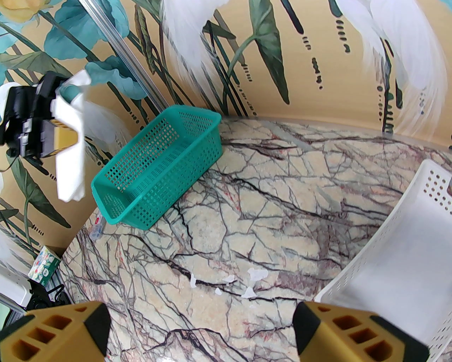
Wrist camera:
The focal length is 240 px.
L/R of the green basket at 151,187 w.r.t. gripper	Left.
the white basket at 391,268 separation from fingertips	33.1 cm.
estimated depth of the green basket at 151,187	47.9 cm.
